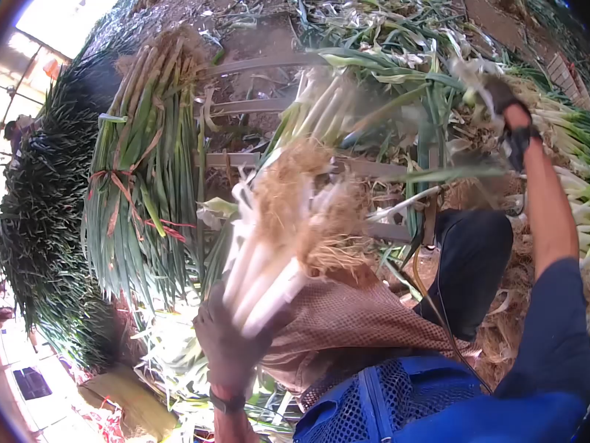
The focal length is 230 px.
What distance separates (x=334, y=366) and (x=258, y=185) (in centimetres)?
33.5

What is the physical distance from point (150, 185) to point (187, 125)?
23.2cm

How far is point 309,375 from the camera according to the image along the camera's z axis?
1.148 ft

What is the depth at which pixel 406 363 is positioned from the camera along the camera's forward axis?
237 mm

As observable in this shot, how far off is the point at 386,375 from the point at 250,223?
0.252 metres

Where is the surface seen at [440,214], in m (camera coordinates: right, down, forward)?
(0.436, -0.022, 0.578)

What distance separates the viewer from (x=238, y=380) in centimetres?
26.1

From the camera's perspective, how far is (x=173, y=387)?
2.820 feet

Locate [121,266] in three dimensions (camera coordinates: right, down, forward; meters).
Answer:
(-0.545, 0.140, 0.545)

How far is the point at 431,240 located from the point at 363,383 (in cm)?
41.0

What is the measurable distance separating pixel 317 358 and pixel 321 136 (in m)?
0.482

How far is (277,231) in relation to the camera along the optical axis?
248mm

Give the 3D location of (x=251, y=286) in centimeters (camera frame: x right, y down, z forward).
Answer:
(-5.6, 8.3, 27.9)

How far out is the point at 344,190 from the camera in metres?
0.255

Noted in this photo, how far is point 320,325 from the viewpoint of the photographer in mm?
374

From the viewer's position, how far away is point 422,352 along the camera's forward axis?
30.4 centimetres

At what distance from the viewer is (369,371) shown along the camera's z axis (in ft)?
0.745

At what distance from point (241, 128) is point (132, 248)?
652 mm
